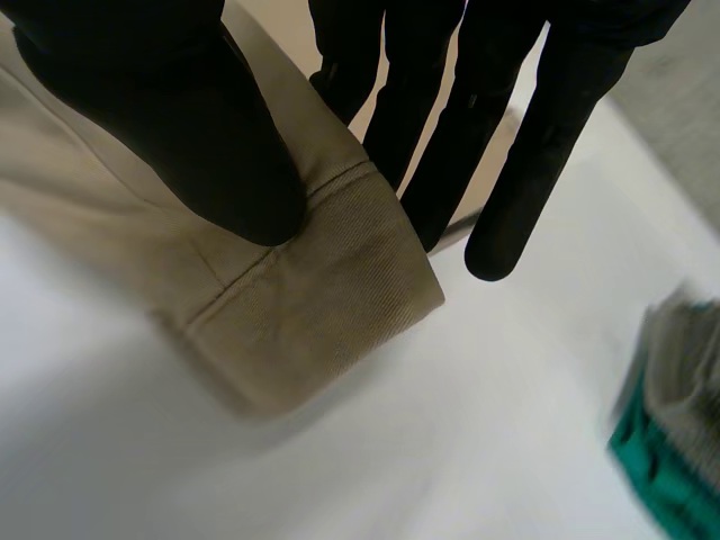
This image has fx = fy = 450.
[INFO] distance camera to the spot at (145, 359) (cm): 17.5
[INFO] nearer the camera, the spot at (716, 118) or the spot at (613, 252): spot at (613, 252)
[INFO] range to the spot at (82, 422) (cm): 15.6
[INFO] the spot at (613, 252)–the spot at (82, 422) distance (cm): 42.3
